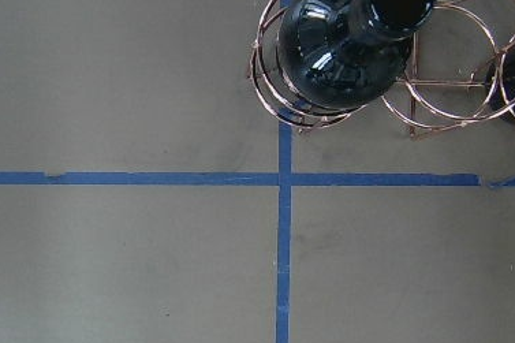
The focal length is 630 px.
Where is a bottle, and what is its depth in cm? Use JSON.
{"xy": [366, 38], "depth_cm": 26.7}
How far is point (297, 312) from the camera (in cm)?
51.0
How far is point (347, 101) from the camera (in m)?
0.342
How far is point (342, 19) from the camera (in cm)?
30.2
